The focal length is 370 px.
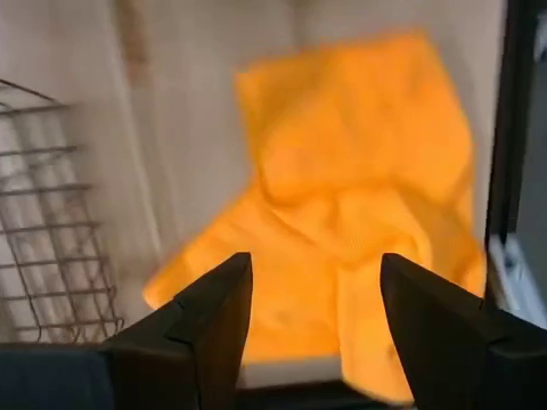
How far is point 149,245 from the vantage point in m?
0.258

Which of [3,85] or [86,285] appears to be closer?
[3,85]

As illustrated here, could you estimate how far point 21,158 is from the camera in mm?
239

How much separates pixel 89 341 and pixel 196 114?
0.191 metres

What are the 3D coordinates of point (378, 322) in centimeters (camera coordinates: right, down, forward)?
(7.1, 8.0, 24.6)

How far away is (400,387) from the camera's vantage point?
0.250 meters

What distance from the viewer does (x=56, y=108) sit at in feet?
0.754

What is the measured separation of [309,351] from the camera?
10.92 inches

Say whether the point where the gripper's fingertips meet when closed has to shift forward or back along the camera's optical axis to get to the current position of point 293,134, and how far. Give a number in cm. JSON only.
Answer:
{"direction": "forward", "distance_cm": 12.2}

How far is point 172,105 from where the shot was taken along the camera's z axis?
23.0cm

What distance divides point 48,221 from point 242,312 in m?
0.218

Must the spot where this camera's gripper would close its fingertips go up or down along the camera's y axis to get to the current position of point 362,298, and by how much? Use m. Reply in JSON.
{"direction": "down", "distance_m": 0.044}

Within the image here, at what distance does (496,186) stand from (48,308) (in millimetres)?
331

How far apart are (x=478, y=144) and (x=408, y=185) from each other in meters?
0.055

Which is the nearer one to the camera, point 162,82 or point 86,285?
point 162,82

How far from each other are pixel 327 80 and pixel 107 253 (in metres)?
0.188

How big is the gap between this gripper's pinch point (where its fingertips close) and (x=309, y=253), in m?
0.141

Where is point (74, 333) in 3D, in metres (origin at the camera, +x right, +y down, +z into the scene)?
(-0.150, 0.097, 0.280)

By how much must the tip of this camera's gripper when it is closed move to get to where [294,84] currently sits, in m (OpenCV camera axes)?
(-0.002, -0.093, 0.115)

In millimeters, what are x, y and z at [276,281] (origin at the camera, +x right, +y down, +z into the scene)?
(2, 54, 257)

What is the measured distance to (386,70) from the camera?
22.1 cm

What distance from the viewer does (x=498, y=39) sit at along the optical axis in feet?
0.718

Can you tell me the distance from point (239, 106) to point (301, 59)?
0.047m

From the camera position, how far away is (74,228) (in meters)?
0.254

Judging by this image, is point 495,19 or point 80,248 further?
point 80,248
